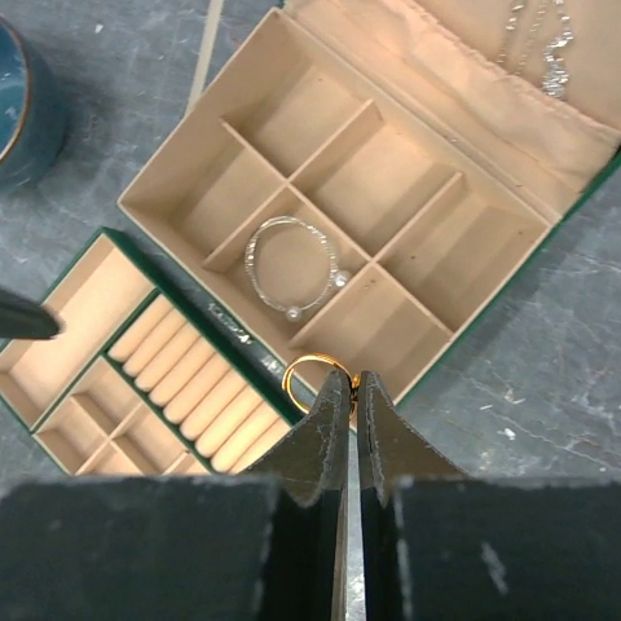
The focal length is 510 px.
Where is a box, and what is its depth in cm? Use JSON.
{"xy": [139, 391], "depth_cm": 36.8}
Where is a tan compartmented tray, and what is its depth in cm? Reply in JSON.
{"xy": [291, 135], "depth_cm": 37.3}
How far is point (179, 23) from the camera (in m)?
0.399
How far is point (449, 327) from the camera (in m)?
0.346
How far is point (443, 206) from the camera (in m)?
0.337
